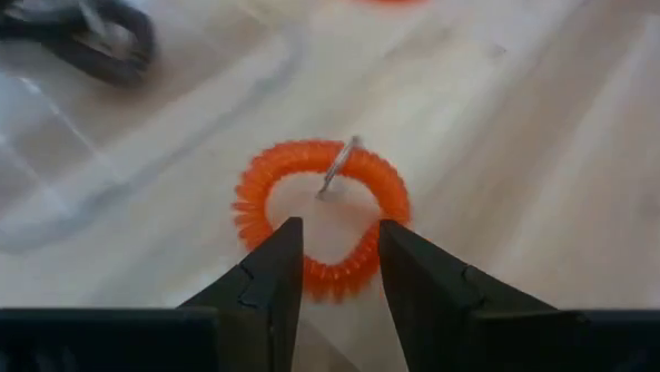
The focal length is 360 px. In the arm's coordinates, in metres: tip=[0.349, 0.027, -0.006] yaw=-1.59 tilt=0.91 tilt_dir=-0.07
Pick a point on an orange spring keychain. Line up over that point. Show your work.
Orange spring keychain: pixel (319, 212)
Where the gripper would land: (342, 241)
Offset right in the image ~ -0.007 m
Offset up in the image ~ 0.009 m
Image right, in the arm's axes = (cos(yaw), sin(yaw)) = (cos(-1.59), sin(-1.59)) = (-0.019, -1.000)
Image up, in the arm's axes = (-sin(yaw), cos(yaw)) = (1.000, -0.019)
Move = offset right * image right + offset up * image up = -0.007 * (-0.019, -1.000) + 0.009 * (1.000, -0.019) = (0.009, 0.007) m
Goal = tip + move = (0.349, 0.027) + (0.009, 0.007) = (0.358, 0.034) m
Length of the move = sqrt(0.009**2 + 0.007**2) = 0.011 m
Lined up already (within 0.02 m)? 0.011 < 0.02, so yes
